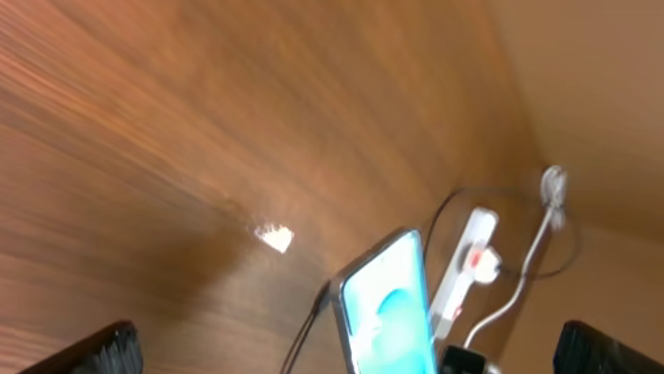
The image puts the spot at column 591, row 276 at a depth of 90.2 cm.
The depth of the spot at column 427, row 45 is 47.1 cm.
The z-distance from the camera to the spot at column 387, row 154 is 46.6 cm.
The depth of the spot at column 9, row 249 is 24.8 cm.
